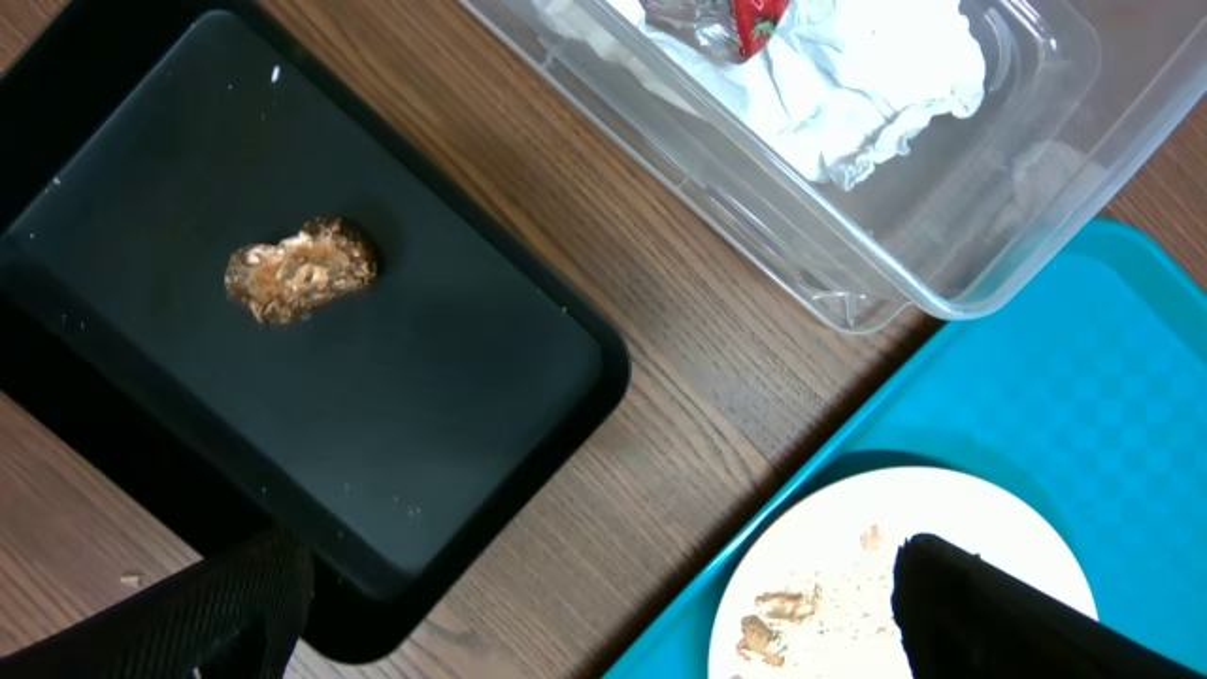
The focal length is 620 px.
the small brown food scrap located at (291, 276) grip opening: 3.2 cm
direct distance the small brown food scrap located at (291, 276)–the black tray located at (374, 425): 7.9 cm
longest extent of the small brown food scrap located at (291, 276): 6.6 cm
